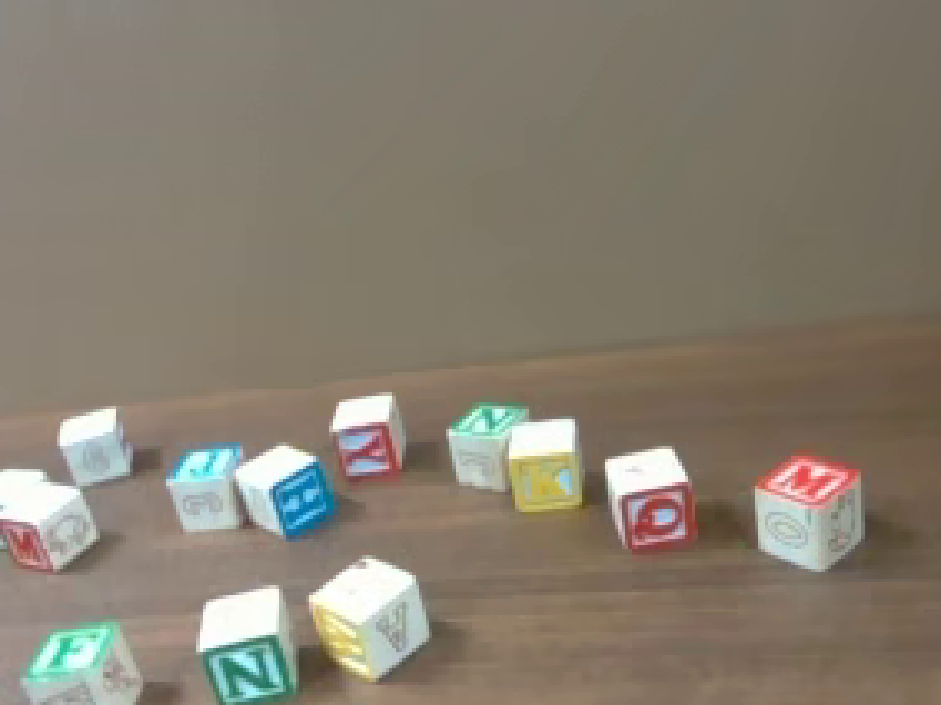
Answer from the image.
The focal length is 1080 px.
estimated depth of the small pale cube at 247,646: 15.2 in.
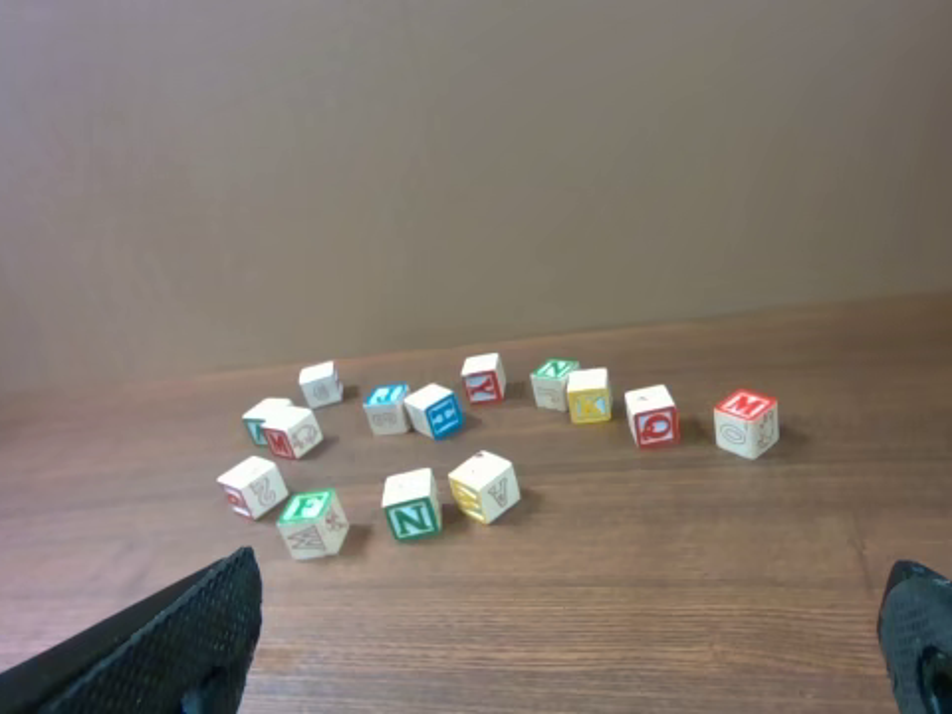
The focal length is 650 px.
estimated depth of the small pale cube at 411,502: 15.2 in.
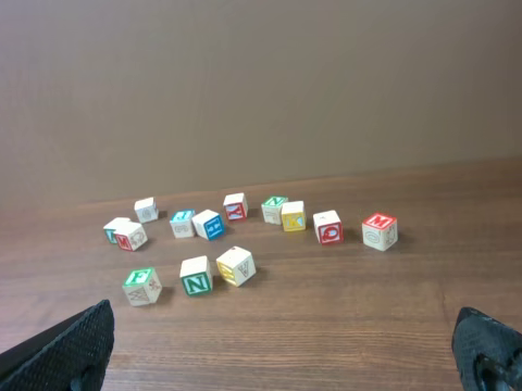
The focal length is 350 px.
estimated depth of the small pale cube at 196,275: 15.2 in.
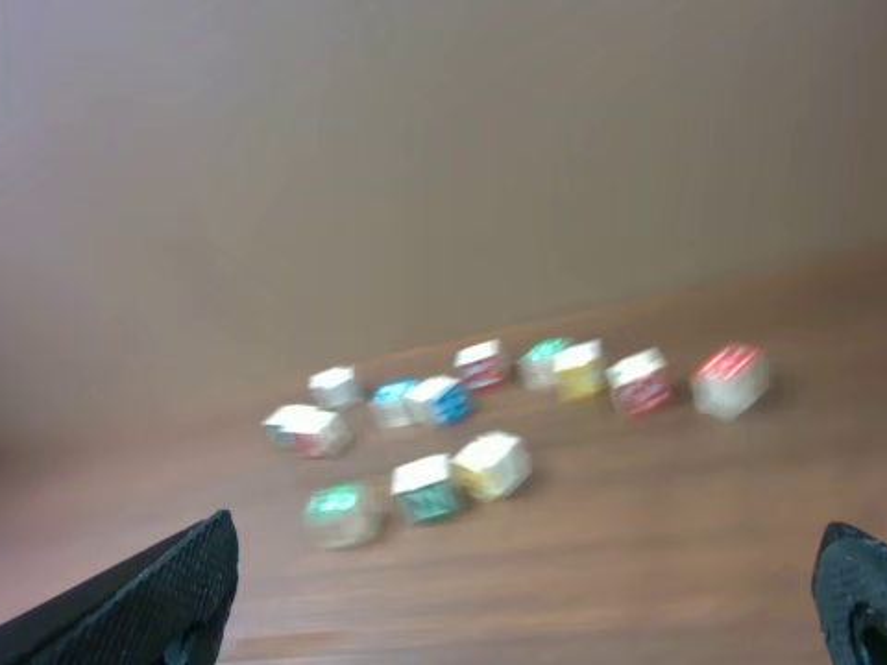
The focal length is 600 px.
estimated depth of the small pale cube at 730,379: 15.4 in.
